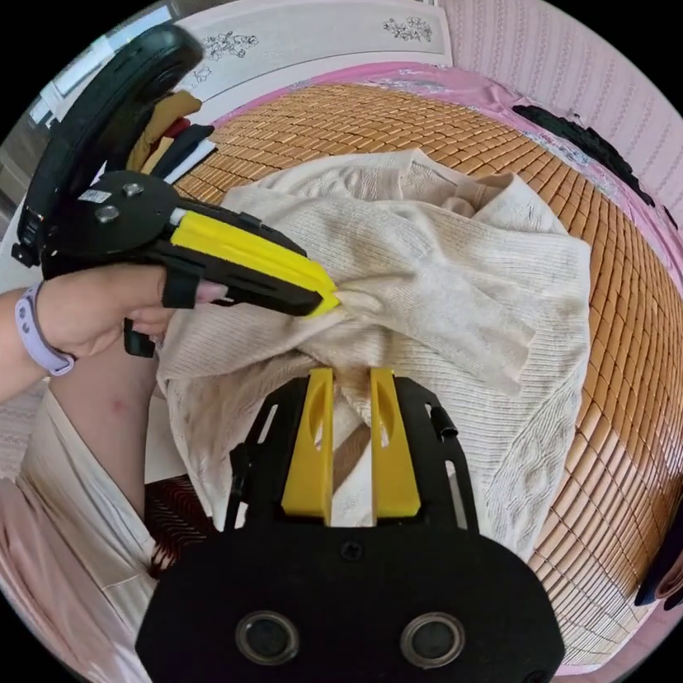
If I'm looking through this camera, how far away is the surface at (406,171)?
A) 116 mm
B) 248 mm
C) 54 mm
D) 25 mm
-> B
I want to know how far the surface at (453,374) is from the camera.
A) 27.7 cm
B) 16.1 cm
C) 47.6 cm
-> B
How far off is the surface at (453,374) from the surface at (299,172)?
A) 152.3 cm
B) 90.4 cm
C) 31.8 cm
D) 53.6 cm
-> C
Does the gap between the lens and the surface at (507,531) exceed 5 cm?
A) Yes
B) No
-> A
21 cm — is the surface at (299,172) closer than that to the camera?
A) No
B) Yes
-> A
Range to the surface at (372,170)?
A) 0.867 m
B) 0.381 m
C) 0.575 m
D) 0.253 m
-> D
